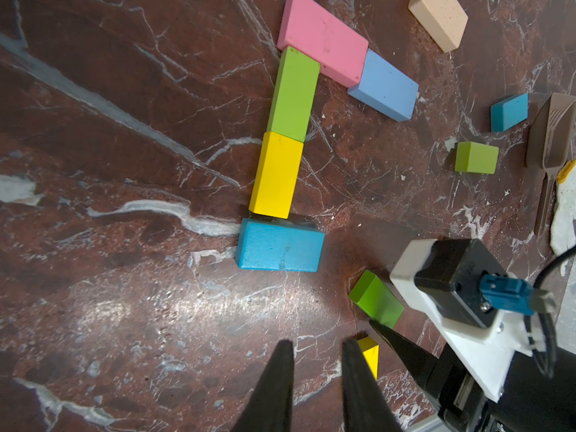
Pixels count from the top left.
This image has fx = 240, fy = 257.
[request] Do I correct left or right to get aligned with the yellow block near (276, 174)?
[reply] left
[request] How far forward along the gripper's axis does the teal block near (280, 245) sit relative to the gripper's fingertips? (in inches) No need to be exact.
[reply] roughly 3 inches
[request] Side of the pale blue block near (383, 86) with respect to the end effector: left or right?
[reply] right
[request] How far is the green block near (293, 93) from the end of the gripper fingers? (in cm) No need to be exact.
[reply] roughly 14 centimetres
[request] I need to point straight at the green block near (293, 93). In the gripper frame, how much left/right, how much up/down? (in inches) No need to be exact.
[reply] left 1 inch, then up 3 inches
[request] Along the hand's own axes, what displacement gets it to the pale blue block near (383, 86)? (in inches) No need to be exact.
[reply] right 2 inches, then up 3 inches, then forward 6 inches
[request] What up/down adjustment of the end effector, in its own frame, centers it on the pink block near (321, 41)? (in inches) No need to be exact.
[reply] up 4 inches
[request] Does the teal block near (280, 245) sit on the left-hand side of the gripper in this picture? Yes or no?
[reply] yes
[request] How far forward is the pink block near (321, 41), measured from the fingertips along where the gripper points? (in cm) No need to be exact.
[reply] roughly 13 centimetres
